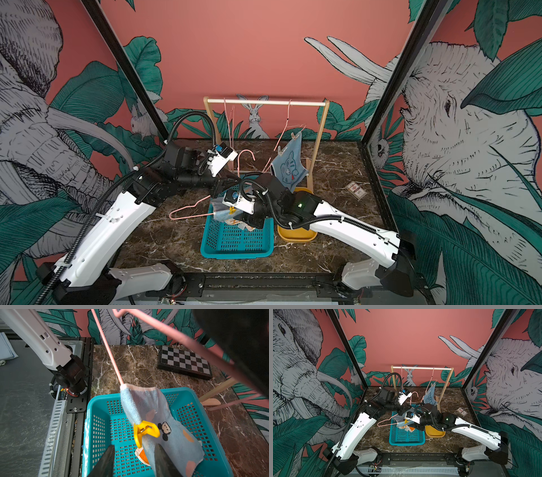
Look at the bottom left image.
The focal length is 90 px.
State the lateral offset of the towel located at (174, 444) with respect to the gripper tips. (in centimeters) Close to 11.5 centimeters to the right.
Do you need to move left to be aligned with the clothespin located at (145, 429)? No
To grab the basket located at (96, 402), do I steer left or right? That's left.
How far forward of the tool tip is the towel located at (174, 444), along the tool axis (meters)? Approximately 0.117 meters.
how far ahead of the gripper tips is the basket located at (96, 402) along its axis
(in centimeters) The basket located at (96, 402) is 17.3 centimeters ahead.
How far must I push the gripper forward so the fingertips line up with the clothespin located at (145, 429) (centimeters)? Estimated 2.4 centimeters.
